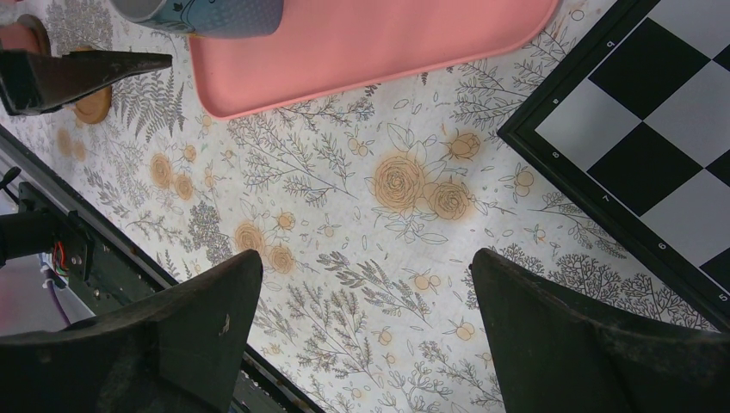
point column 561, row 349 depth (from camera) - 3.2 in
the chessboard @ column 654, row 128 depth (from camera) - 7.3 in
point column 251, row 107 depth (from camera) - 13.2 in
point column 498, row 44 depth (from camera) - 9.0 in
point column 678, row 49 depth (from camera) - 6.9 in
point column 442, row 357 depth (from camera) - 11.3 in
